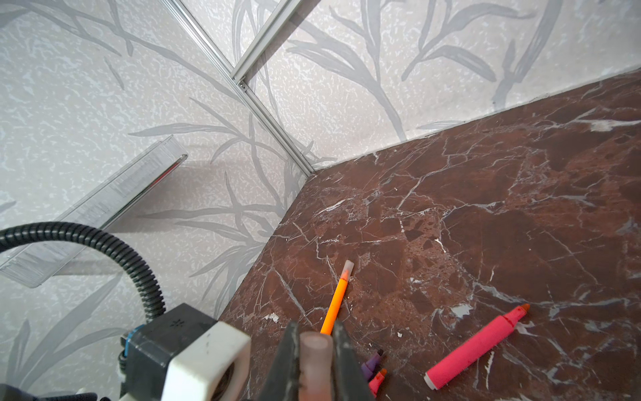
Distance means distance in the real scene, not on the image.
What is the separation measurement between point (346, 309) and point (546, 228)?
27.4cm

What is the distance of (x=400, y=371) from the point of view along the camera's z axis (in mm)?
260

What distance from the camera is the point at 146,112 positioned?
593 mm

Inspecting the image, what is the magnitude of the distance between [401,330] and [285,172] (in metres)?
0.652

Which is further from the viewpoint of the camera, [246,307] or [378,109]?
[378,109]

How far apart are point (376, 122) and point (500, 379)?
21.37 inches

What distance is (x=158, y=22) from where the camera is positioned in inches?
24.66

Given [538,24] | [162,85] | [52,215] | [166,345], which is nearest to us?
[166,345]

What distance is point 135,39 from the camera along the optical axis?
23.21 inches

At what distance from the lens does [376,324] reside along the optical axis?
0.314 meters

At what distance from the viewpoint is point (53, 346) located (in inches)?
18.24

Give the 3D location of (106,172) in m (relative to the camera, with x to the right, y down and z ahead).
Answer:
(-0.488, -0.068, 0.536)

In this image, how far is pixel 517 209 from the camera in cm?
29.2

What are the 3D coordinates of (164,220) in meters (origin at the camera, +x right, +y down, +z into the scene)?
(-0.393, 0.045, 0.600)

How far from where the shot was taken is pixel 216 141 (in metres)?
0.701

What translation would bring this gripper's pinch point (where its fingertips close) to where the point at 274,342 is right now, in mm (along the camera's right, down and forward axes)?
(-67, 190, 320)

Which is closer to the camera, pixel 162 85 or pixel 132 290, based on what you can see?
pixel 132 290

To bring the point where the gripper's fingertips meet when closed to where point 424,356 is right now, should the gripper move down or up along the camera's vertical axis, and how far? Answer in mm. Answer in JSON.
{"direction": "down", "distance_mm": 112}

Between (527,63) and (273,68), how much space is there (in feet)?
1.864

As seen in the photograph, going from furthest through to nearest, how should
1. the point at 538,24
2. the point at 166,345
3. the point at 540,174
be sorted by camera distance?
the point at 538,24 > the point at 540,174 > the point at 166,345

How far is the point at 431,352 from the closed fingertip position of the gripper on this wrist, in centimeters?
23.5

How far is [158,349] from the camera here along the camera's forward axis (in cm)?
9.5

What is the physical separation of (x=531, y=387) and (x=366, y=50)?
0.564 m

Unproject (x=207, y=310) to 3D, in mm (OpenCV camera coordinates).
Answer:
(-299, 292, 648)

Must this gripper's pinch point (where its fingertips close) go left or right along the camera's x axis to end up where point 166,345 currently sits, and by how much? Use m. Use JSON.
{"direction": "left", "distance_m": 0.062}

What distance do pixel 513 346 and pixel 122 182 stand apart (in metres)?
0.650

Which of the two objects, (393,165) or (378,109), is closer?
(393,165)
